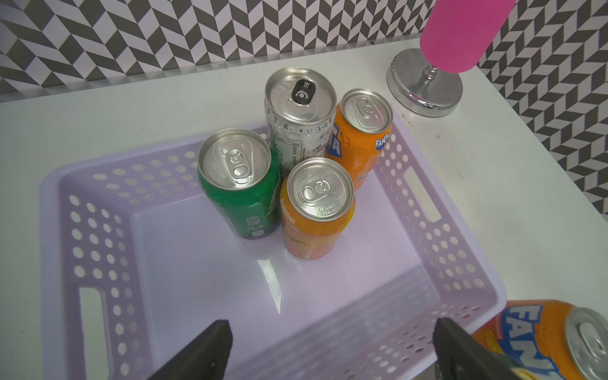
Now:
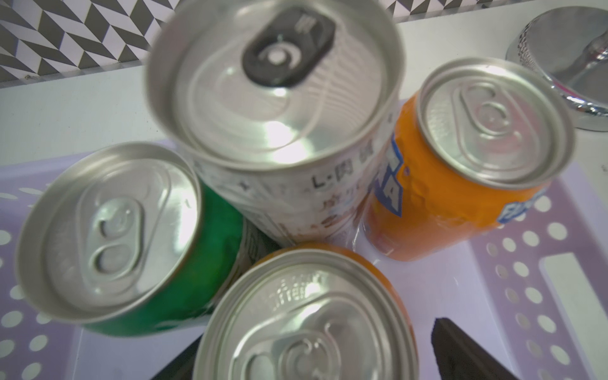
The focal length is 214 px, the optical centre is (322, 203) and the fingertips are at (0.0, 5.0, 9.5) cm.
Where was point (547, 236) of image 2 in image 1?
[403, 162]
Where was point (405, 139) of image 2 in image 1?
[339, 121]
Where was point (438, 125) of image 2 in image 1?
[349, 114]
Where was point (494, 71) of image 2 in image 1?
[367, 93]
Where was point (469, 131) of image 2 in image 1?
[360, 115]
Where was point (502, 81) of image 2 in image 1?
[369, 96]
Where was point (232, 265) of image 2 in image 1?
[278, 177]
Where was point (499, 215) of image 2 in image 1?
[375, 145]
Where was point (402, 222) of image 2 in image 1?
[343, 160]
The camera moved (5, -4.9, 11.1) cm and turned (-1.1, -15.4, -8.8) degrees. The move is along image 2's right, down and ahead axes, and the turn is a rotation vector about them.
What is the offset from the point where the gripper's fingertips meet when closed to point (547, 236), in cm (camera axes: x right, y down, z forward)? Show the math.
In image 1: (403, 162)
Lens distortion: small, but non-square pixels can throw off triangulation
Depth: about 12.5 cm
Right of the camera: about 13.2 cm
Down from the camera: about 1.7 cm
From the fingertips = (right, down, depth) - fingertips = (13.2, 1.7, 12.5) - (0.0, 5.0, 9.5) = (13.2, -3.3, 3.0) cm
Is that point where the fingertips would close? no
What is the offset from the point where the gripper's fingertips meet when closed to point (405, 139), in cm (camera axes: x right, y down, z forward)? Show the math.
In image 1: (339, 121)
Lens distortion: small, but non-square pixels can throw off triangulation
Depth: about 8.9 cm
Right of the camera: about 3.5 cm
Down from the camera: about -2.5 cm
From the fingertips = (right, down, depth) - fingertips = (3.5, -2.5, 8.9) - (0.0, 5.0, 9.5) = (3.5, -7.5, -0.6) cm
Is that point where the fingertips would close? no
